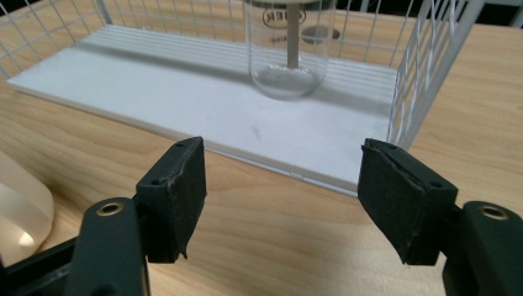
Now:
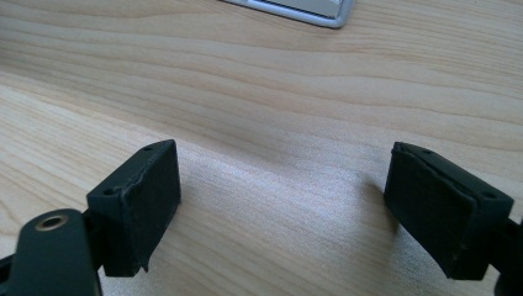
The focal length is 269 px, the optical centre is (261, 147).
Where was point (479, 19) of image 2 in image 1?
[490, 190]
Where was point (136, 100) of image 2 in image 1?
[225, 270]
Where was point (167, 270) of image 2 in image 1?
out of view
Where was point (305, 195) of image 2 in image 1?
out of view
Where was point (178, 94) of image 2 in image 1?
[256, 265]
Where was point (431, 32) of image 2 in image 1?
hidden
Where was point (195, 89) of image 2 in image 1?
[269, 260]
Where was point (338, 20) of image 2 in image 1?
hidden
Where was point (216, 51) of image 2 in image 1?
[282, 223]
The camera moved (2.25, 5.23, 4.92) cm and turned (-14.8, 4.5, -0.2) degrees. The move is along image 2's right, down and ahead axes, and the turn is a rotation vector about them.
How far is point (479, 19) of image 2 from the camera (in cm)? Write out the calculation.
Same point in image 1: (490, 190)
Lens distortion: small
Without the rotation = (490, 190) rotated by (14.8, -4.5, 0.2) degrees = (454, 120)
Shift in y = 120 − 19 = 101 px
Pixels from centre = 120 − 147 = -27 px
Depth = (focal length × move down − pixels from centre × move ahead) / shift = (269 × 5.23 − (-27) × 4.92) / 101 = (1406.87 − (-132.84)) / 101 = 1539.71 / 101 = 15.2 cm
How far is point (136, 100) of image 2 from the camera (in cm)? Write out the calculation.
Same point in image 1: (225, 270)
Lens distortion: small
Without the rotation = (225, 270) rotated by (14.8, -4.5, 0.2) degrees = (207, 194)
Shift in y = 194 − 100 = 94 px
Pixels from centre = 194 − 147 = 47 px
Depth = (focal length × move down − pixels from centre × move ahead) / shift = (269 × 5.23 − 47 × 4.92) / 94 = (1406.87 − 231.24) / 94 = 1175.63 / 94 = 12.5 cm
